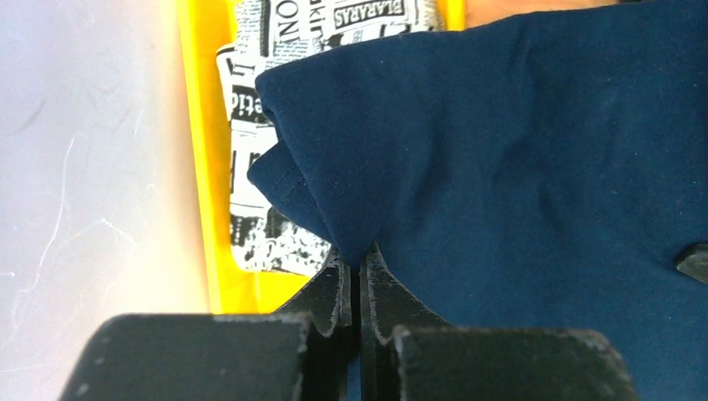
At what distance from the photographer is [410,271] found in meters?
0.15

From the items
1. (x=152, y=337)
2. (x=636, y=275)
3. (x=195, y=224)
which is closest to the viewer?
(x=152, y=337)

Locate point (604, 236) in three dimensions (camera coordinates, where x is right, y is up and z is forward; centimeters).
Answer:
(11.3, -1.5, 16.6)

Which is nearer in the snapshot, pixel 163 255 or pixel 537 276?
pixel 537 276

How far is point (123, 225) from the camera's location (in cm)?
27.6

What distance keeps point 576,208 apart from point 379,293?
0.420 feet

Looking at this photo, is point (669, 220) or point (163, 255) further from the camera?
point (163, 255)

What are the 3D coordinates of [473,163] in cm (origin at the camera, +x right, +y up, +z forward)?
(5.2, 1.9, 16.5)

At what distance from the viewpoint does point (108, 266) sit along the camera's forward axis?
0.27 m

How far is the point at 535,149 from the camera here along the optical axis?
17.0 cm

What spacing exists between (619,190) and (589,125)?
3.3 cm

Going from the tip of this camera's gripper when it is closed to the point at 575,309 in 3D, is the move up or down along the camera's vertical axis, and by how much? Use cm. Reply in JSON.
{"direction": "down", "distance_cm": 3.3}

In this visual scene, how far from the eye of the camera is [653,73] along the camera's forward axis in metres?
0.16

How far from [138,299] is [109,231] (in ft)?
0.21

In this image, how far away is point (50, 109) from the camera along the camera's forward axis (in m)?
0.23

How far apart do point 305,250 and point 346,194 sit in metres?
0.20

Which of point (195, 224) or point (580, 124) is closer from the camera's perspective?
point (580, 124)

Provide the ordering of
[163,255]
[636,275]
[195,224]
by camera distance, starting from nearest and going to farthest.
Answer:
[636,275], [163,255], [195,224]

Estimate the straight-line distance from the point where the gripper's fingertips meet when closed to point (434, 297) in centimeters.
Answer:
4.3

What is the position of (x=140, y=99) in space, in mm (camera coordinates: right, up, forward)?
(-179, 85, 290)

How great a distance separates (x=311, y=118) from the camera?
14.3cm

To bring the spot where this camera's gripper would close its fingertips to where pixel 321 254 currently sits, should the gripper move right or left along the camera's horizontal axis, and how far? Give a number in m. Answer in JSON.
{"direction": "left", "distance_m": 0.034}

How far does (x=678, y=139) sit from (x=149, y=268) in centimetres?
35.9

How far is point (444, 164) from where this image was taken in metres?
0.16

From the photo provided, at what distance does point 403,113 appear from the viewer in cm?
16.1

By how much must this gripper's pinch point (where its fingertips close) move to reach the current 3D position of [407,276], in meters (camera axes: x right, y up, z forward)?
(0.021, -0.014, 0.005)

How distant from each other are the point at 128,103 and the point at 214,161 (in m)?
0.08
